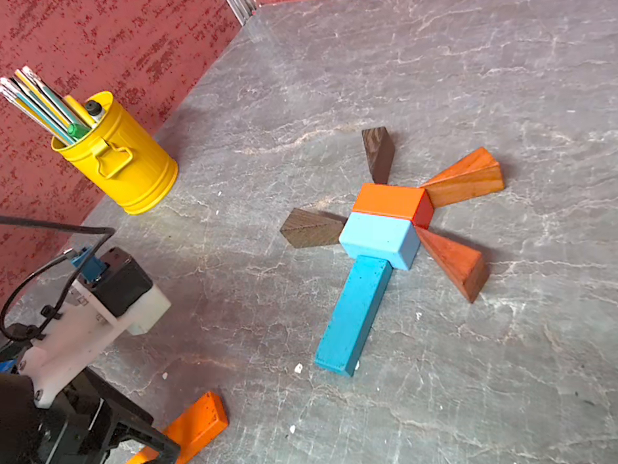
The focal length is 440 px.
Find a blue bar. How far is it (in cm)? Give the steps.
Pixel: (353, 315)
Edge pixels: (331, 371), (375, 258)
Size in the image = √((375 − 331)² + (371 − 258)²) = 121 px
Actual size ≈ 9.1 cm
Depth = focal length × actual size / size in the image = 440 × 9.1 / 121 = 33.1 cm
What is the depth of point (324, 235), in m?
0.400
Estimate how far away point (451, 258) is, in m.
0.314
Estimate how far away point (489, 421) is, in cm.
27.5
